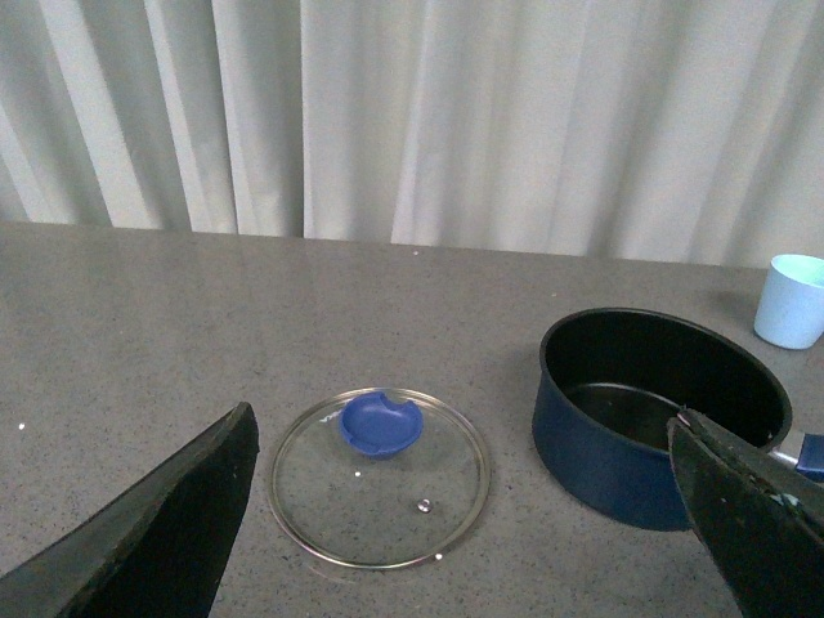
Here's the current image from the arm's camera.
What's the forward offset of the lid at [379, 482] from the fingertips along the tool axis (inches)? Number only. 7.6
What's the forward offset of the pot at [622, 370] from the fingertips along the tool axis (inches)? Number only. 12.0
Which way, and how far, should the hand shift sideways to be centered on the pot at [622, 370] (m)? right 0.186
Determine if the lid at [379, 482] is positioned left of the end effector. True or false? True
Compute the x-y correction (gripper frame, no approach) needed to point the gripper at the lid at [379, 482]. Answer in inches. left 1.3 / down 9.1
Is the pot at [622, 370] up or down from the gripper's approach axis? down
